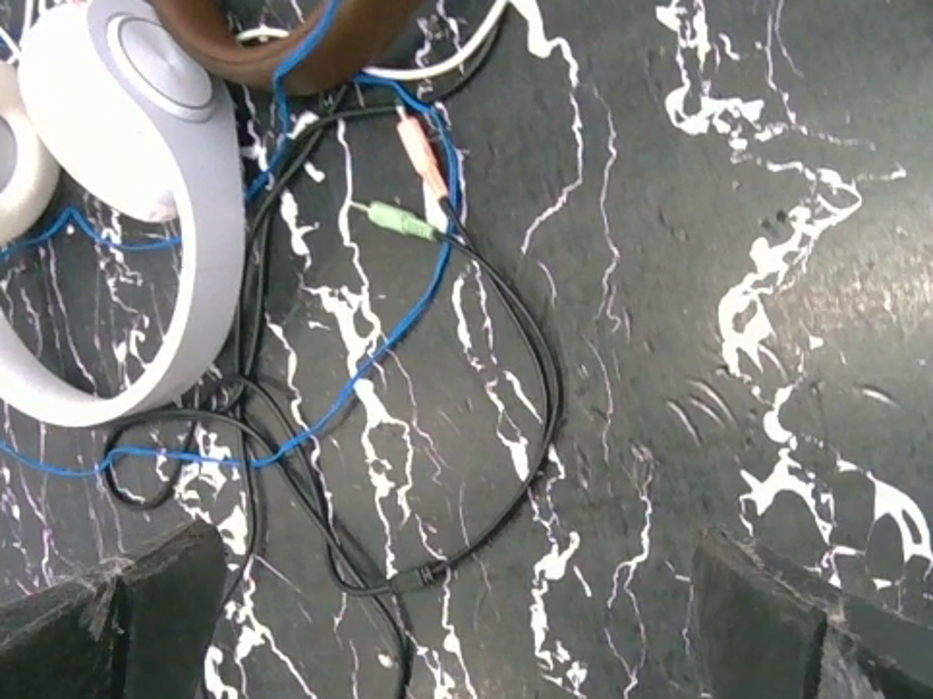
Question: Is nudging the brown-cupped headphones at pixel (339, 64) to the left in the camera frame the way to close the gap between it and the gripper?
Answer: No

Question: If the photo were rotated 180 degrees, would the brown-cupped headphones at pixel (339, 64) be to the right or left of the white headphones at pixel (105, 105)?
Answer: Left

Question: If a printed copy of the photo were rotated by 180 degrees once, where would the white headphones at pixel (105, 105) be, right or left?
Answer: Right

